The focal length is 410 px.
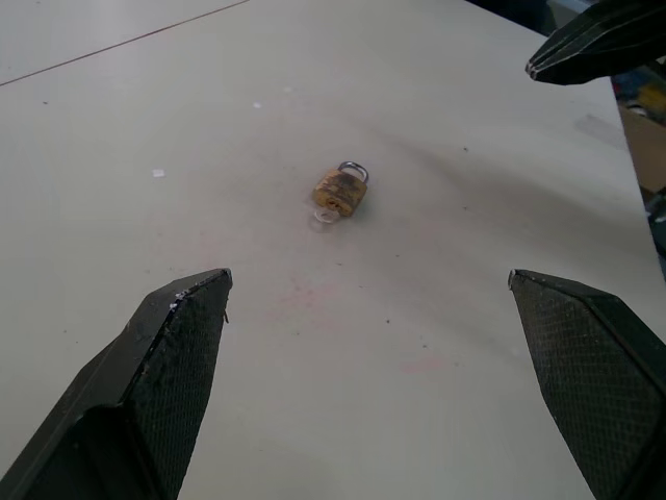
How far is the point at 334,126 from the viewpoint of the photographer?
10.06 inches

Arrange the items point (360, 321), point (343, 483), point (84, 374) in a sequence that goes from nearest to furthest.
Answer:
1. point (84, 374)
2. point (343, 483)
3. point (360, 321)

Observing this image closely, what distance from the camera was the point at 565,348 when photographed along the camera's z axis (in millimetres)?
79

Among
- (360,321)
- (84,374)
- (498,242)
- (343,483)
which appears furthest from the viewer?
(498,242)

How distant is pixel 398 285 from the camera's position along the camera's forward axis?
0.185 m

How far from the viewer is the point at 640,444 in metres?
0.061

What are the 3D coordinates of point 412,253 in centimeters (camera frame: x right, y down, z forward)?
(3.9, 0.1, 20.1)

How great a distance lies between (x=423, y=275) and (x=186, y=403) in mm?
138

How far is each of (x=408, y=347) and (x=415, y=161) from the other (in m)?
0.136

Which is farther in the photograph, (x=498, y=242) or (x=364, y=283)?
(x=498, y=242)

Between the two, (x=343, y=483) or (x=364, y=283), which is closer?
(x=343, y=483)

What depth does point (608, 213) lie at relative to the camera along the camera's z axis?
293 mm

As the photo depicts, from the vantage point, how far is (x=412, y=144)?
0.272 metres

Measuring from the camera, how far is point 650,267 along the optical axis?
0.261 meters

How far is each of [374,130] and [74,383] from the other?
24.0 centimetres

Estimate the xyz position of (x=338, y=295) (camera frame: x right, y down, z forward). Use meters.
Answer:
(0.002, 0.018, 0.172)

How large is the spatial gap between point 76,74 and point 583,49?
234 millimetres

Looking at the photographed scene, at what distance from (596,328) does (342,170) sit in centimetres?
17.5

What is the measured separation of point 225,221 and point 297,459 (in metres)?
0.104

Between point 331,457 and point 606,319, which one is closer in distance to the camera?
point 606,319

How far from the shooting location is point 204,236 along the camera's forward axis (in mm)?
169

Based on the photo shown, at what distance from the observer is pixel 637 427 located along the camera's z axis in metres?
0.061

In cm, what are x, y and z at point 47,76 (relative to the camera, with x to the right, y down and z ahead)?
(-14.3, -8.8, 20.3)
